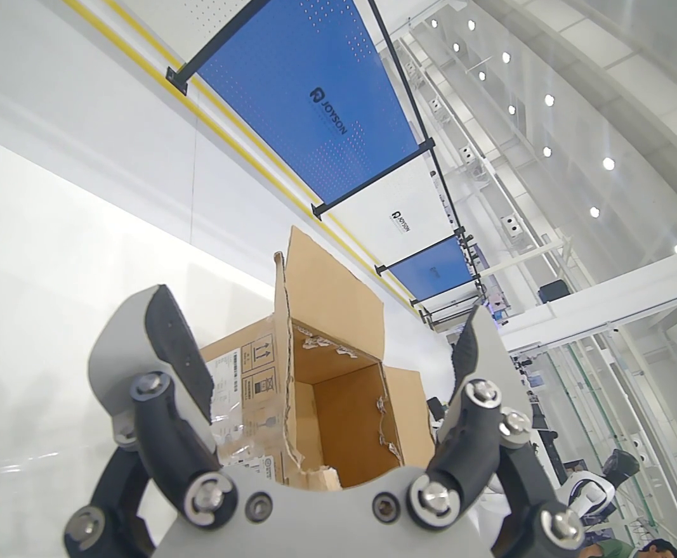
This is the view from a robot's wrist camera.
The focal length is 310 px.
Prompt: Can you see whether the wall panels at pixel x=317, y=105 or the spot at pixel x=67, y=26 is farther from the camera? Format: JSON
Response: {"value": "wall panels at pixel x=317, y=105"}

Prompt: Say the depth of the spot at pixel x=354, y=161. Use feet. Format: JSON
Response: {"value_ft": 8.1}

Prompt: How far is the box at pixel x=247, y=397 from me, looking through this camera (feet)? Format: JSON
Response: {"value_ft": 1.0}

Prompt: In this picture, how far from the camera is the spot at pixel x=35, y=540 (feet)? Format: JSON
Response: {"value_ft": 0.6}

